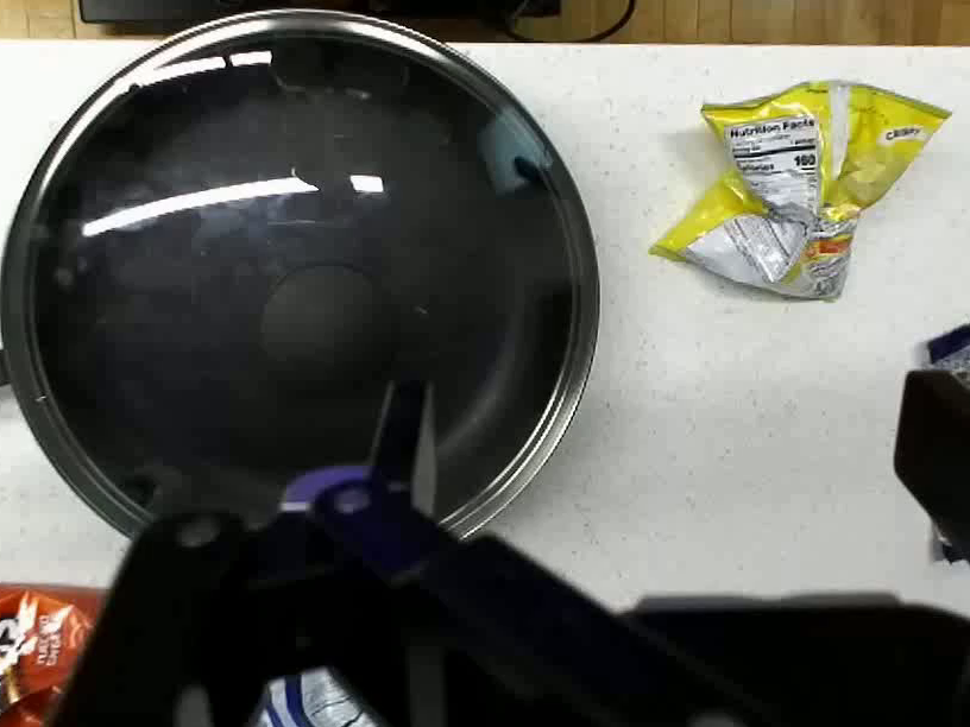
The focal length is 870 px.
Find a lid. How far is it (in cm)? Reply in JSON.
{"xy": [212, 277], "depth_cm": 45.7}
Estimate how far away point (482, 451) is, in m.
0.493
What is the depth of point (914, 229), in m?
0.564
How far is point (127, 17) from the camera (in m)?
1.174
